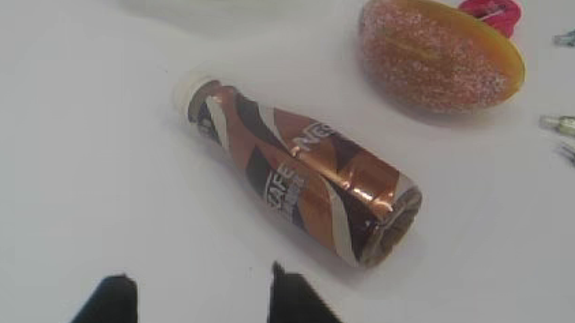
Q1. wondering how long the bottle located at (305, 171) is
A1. 15.4 cm

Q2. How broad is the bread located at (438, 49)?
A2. 7.1 cm

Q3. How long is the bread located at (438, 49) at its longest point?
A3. 10.9 cm

